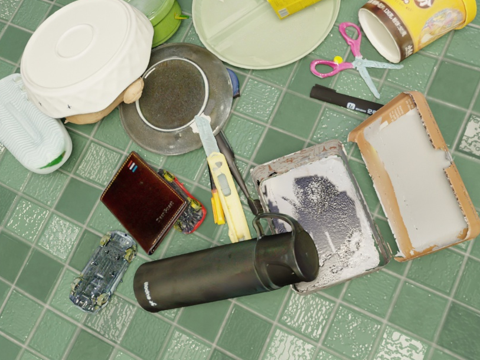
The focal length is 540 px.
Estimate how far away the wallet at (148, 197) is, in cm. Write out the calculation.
Opposite edges: (114, 175), (170, 229)
Physical size ≈ 11.2 cm
Size in the image = √((170 − 114)² + (229 − 175)²) = 78 px
Distance = focal length × physical size / size in the image = 540 × 11.2 / 78 = 77.5 cm
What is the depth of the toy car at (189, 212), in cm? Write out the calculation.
Opposite edges: (168, 171), (187, 234)
Physical size ≈ 9.5 cm
Size in the image = √((187 − 168)² + (234 − 171)²) = 66 px
Distance = focal length × physical size / size in the image = 540 × 9.5 / 66 = 77.7 cm
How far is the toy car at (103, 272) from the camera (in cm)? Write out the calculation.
Opposite edges: (128, 234), (79, 308)
Physical size ≈ 12.6 cm
Size in the image = √((128 − 79)² + (308 − 234)²) = 89 px
Distance = focal length × physical size / size in the image = 540 × 12.6 / 89 = 76.4 cm
